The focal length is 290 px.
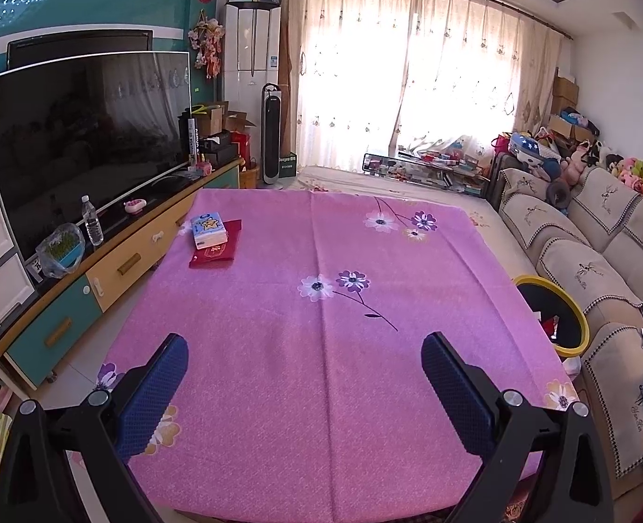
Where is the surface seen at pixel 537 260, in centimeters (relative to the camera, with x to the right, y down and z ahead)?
(136.5, 0.0, 143.2)

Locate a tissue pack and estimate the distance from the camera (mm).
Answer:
[208,230], 433 mm

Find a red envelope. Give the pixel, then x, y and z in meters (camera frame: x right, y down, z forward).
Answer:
(217,251), at (-0.163, -0.015, 0.428)

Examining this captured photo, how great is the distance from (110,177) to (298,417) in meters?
1.61

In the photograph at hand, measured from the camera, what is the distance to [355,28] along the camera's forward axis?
6.925 ft

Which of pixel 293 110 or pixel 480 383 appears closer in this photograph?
pixel 480 383

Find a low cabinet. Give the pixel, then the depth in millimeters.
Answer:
(116, 268), 1084 millimeters

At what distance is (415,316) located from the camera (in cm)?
36.0

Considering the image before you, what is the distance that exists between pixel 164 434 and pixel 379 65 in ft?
9.98

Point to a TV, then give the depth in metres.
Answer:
(83, 141), 0.960 metres

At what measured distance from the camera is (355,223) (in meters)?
0.55

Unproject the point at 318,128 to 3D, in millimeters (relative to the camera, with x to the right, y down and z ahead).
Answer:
(-16, -1368, 2753)

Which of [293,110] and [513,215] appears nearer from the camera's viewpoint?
[513,215]

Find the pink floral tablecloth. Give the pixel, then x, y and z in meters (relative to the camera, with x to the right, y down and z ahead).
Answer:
(327, 362), at (0.007, 0.107, 0.293)

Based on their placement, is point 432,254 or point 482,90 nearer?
point 432,254

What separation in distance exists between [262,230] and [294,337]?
0.790ft

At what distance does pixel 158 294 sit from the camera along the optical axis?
343 millimetres

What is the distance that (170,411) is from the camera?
0.22m

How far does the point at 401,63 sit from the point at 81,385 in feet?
11.06

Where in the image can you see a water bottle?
(92, 221)

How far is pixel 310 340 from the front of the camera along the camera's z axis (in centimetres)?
31.5

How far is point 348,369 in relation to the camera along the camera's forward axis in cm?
28.6

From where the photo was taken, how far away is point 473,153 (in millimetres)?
2536
